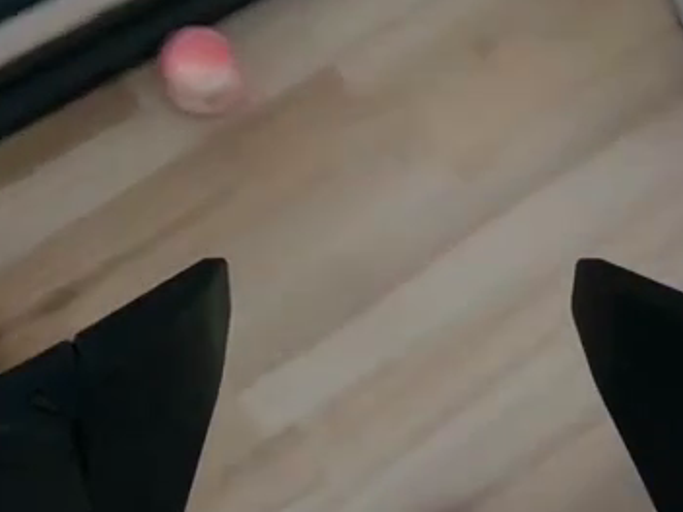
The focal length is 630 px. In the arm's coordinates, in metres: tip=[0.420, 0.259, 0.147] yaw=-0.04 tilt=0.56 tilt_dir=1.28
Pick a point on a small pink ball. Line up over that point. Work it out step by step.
Small pink ball: at (198, 68)
Spot straight below the gripper: (317, 300)
Gap right in the picture ≈ -0.048 m
Gap up in the picture ≈ 0.084 m
Picture right, in the arm's axes = (cos(yaw), sin(yaw)) = (cos(-0.04), sin(-0.04)) = (0.999, -0.040)
Picture up, in the arm's axes = (-sin(yaw), cos(yaw)) = (0.040, 0.999)
Move = gap right × picture right + gap up × picture up = -0.048 × (0.999, -0.040) + 0.084 × (0.040, 0.999) = (-0.045, 0.086) m
Target = tip + move = (0.420, 0.259) + (-0.045, 0.086) = (0.375, 0.345) m
Length of the move = √((-0.045)² + 0.086²) = 0.097 m
Already lined up (within 0.02 m)? 0.097 ≥ 0.02, so no
